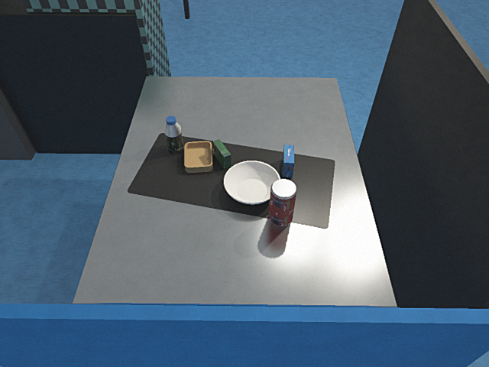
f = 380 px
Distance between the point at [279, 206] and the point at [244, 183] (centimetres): 19.2 cm
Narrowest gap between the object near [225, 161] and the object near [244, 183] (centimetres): 3.3 cm
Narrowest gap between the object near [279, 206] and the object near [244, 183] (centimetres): 1.0 cm
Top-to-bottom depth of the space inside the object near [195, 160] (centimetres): 2.0 cm
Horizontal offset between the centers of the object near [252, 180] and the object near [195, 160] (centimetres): 20.8 cm
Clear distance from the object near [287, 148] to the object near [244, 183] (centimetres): 2.6 cm
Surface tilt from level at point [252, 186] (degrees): 0 deg
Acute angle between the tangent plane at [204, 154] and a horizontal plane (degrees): 0 deg
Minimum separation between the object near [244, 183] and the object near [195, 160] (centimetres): 6.9 cm
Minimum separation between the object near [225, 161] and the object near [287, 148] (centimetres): 15.6 cm
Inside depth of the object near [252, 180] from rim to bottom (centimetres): 3.9 cm
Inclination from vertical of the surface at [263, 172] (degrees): 43 deg
